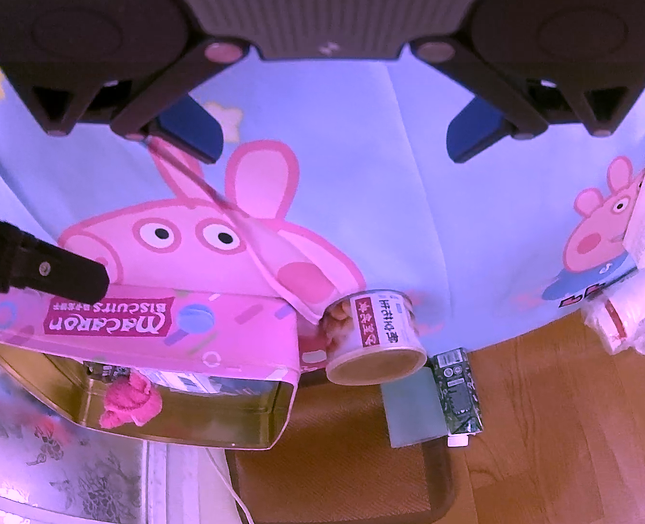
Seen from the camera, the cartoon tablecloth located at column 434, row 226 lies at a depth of 23.7 cm.
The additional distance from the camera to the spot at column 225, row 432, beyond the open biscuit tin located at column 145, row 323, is 22.8 cm.
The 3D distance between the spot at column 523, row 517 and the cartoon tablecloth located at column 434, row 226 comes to 43.3 cm.
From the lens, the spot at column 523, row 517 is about 33.7 cm away.
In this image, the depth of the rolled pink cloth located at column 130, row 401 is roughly 32.4 cm.
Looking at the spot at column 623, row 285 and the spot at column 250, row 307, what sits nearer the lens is the spot at column 250, row 307.
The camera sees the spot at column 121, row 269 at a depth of 24.4 cm.
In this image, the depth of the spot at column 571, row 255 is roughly 28.7 cm.
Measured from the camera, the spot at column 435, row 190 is 21.1 cm away.
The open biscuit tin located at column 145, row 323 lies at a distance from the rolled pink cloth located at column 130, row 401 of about 15.1 cm.
